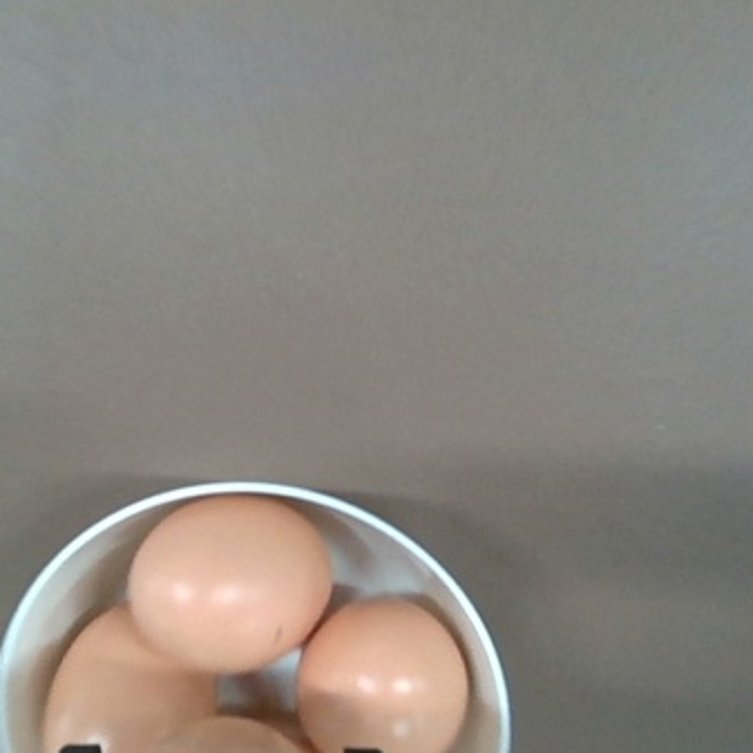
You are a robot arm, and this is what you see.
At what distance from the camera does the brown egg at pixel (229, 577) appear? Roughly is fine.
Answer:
0.18 m
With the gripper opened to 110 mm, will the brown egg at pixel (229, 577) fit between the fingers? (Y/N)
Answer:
Y
